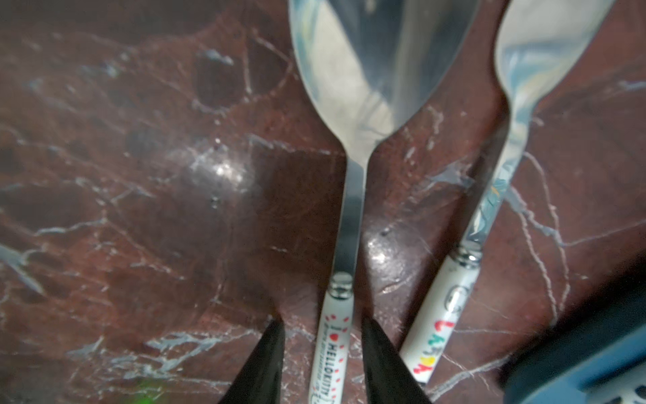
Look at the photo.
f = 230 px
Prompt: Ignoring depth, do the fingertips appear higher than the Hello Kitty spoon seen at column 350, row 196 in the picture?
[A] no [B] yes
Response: A

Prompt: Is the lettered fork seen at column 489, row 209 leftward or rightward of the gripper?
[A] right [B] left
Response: A

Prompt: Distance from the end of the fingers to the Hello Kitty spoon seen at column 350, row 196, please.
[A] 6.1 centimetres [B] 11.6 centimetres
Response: A

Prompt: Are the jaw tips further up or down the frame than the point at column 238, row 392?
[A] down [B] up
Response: B

